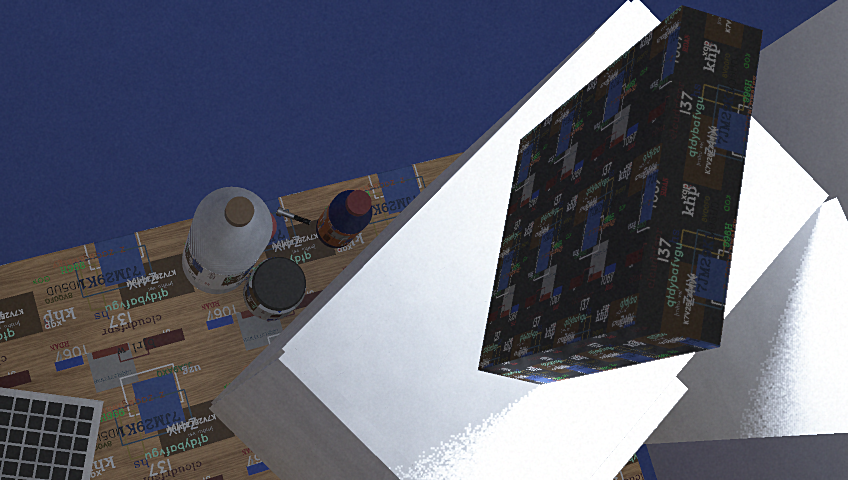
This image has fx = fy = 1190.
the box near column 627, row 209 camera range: 2 ft.
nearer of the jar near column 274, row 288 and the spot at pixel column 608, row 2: The jar near column 274, row 288.
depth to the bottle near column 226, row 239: 4 ft.
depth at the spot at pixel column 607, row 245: 2 ft.
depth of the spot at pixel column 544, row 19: 8 ft.
